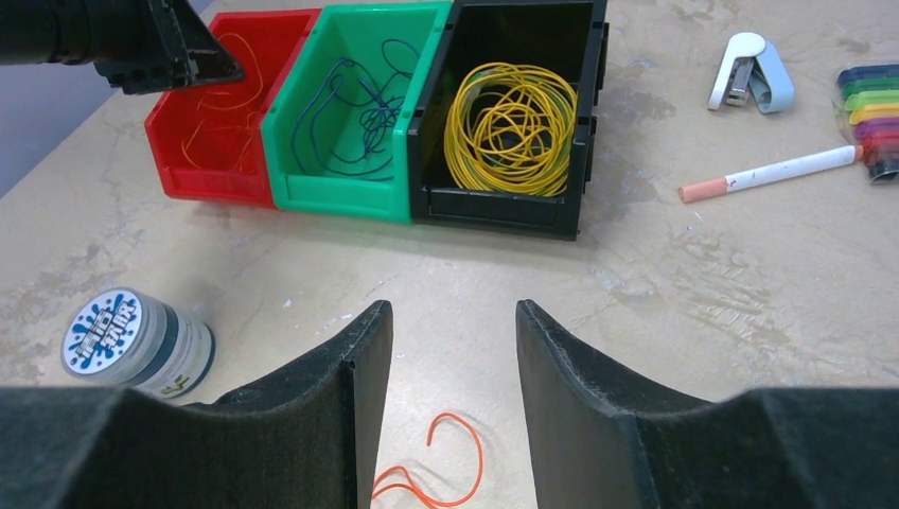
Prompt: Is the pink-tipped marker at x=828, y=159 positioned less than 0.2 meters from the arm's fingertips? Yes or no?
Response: no

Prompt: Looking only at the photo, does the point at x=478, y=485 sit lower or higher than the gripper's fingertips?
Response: In the photo, the point at x=478, y=485 appears lower than the gripper's fingertips.

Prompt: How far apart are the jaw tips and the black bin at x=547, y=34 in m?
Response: It measures 0.303 meters.

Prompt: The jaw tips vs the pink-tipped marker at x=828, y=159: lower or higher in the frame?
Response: In the frame, the jaw tips appear lower than the pink-tipped marker at x=828, y=159.

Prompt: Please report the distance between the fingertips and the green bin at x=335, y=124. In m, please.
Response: The gap is 0.325 meters.

